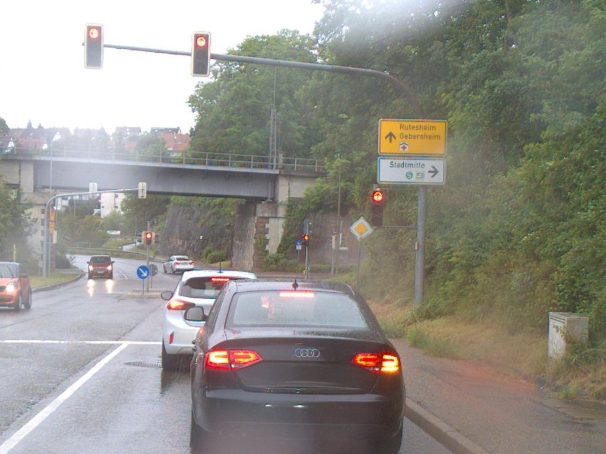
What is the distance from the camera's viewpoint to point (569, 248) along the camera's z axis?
15.3 metres

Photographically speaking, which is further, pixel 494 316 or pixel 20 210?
pixel 20 210

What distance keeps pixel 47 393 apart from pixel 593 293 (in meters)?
7.91

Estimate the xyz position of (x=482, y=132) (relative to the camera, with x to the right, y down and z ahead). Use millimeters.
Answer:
(4072, -2050, 22788)

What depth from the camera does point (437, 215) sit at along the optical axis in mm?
26135

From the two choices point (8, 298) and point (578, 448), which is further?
point (8, 298)

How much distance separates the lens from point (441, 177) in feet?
76.9

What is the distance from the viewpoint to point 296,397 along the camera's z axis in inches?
291

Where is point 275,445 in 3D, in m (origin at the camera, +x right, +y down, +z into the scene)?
(-0.21, 1.57, 7.39)

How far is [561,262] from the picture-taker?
15.5m

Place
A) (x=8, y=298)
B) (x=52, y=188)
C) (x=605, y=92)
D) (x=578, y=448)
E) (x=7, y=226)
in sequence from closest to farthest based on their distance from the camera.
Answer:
(x=578, y=448), (x=605, y=92), (x=8, y=298), (x=7, y=226), (x=52, y=188)

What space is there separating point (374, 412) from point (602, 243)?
24.9ft

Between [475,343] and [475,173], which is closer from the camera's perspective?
[475,343]

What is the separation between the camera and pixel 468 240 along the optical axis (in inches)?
905

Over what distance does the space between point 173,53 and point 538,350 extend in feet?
38.9

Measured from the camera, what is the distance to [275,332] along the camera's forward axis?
24.5ft

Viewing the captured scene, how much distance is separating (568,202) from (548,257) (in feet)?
6.70

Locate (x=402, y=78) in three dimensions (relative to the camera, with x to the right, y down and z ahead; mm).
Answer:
(3952, -5655, 39954)

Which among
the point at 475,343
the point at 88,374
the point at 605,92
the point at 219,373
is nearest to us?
the point at 219,373

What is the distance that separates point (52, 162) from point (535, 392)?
70313 millimetres

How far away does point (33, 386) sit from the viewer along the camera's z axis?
12.1 metres

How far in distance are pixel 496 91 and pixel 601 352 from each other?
1092cm

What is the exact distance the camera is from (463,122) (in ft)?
87.8
